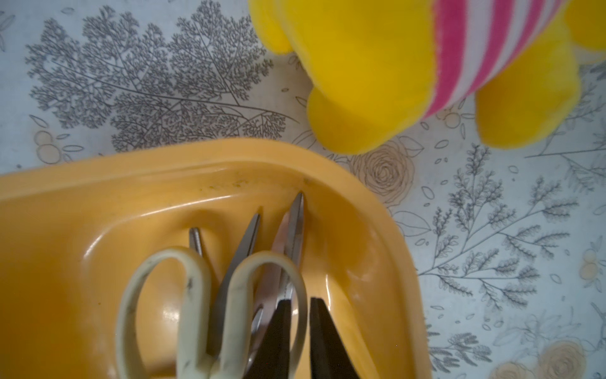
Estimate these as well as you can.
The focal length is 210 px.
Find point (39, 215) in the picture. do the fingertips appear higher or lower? lower
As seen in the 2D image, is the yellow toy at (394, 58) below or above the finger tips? above
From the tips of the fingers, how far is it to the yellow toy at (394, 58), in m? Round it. 0.09 meters
